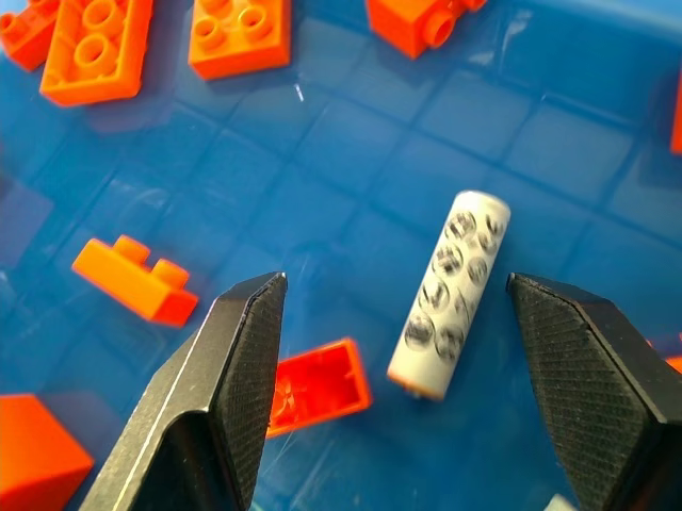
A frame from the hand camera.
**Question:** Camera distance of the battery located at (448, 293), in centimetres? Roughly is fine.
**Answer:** 10 centimetres

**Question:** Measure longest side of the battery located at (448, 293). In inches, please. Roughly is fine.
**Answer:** 2 inches

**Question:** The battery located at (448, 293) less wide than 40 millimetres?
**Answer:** yes

